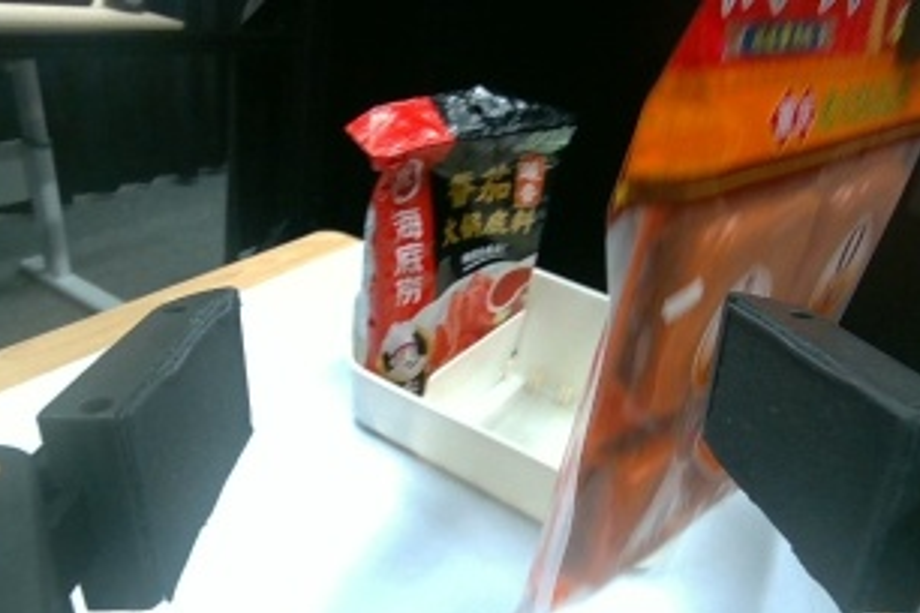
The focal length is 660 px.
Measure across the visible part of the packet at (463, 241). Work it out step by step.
Physical size ≈ 15.9 cm
Opposite edges: (458, 95), (468, 347)
Apparent size = √((468 - 458)² + (347 - 95)²) = 252 px
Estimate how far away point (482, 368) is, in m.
0.45
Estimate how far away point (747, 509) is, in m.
0.42
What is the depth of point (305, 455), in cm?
40.3
